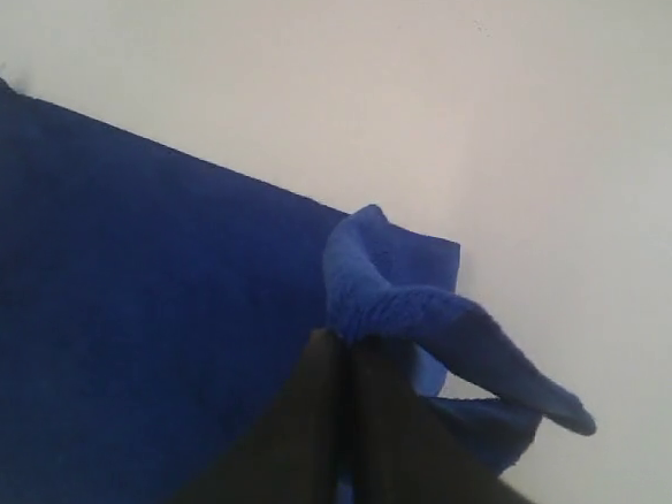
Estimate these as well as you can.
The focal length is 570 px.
I need the actual distance from the surface at (47, 176) to the surface at (60, 4), not the on-screen one. A rough figure will do.
6 inches

Find the depth of the surface at (47, 176). A rough figure will do.
15 inches

How far away does the surface at (52, 319) sit from the point where this was shot? A rough figure will do.
14 inches

Say how far the surface at (195, 498) is from the surface at (52, 319). A rough figure will do.
13 inches

What's the z-distance of the surface at (449, 51) from the camera? A rough figure will do.
17 inches

I'm wondering how far the surface at (200, 180) is from the surface at (449, 51). A rough figure will do.
9 inches

For this image, determine the depth of the surface at (60, 4). A rough figure will do.
18 inches

